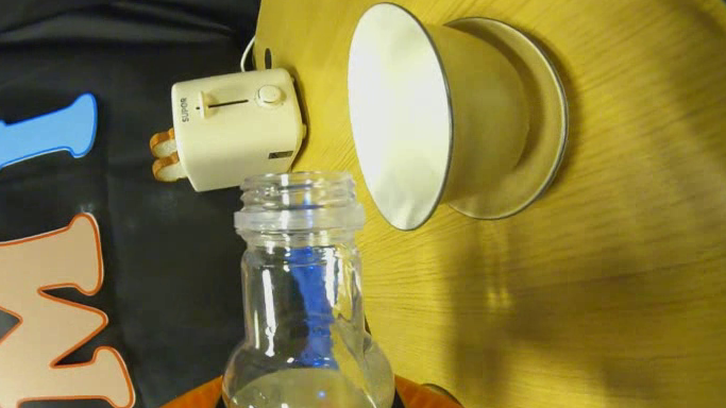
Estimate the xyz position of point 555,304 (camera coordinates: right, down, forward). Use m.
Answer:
(0.093, 0.050, 0.136)

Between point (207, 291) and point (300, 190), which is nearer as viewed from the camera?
point (300, 190)

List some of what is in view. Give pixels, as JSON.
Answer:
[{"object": "white teacup", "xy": [440, 130]}, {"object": "clear water bottle", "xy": [306, 383]}]

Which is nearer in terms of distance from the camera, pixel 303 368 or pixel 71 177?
pixel 303 368

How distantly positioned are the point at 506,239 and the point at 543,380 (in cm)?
8.8

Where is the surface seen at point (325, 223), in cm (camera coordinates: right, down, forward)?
(-1.1, 0.6, 9.6)

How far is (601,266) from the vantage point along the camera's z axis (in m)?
0.11

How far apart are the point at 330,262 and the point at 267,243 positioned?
0.064ft

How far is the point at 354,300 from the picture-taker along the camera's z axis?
0.10m

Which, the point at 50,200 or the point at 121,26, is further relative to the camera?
the point at 121,26

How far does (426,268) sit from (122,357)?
47.2 centimetres

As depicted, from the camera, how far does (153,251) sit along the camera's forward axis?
447 mm

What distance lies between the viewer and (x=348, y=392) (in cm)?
8.9

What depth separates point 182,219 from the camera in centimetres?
48.2

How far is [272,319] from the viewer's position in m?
0.09

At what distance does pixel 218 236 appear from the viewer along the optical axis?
1.641 feet

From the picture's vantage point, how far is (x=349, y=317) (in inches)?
3.97

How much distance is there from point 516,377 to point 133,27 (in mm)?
872
